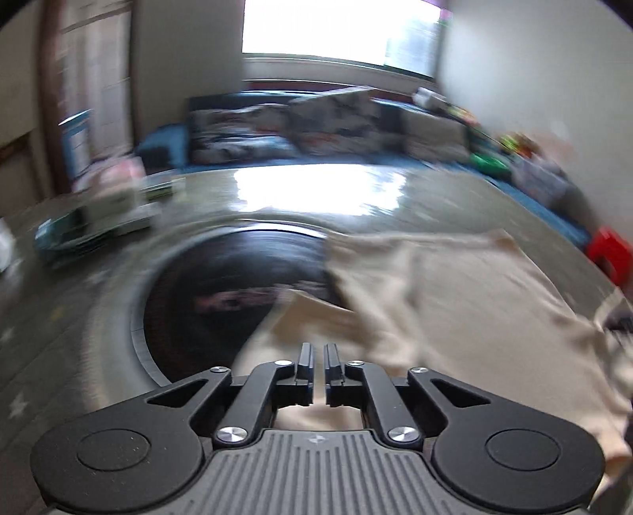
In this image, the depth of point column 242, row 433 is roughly 61 mm.
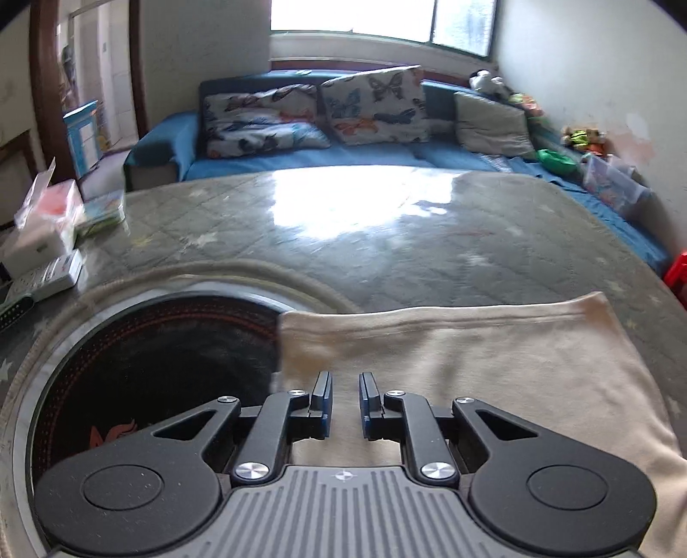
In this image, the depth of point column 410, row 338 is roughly 198 mm.
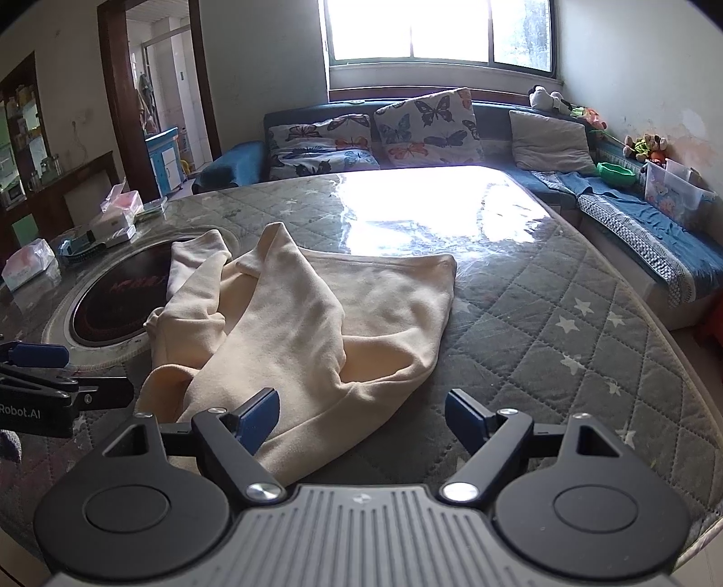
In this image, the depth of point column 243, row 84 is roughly 1680 mm.
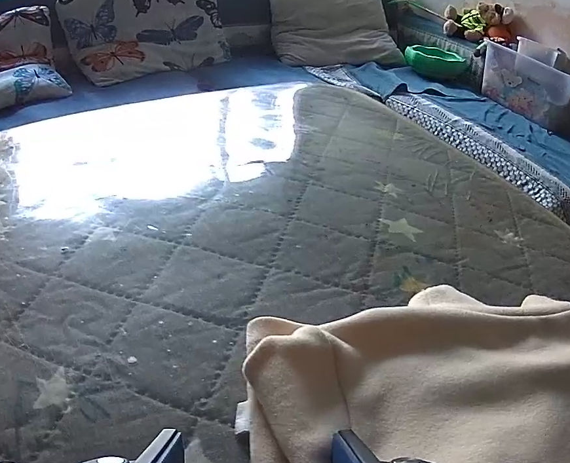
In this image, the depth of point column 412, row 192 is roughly 369 mm.
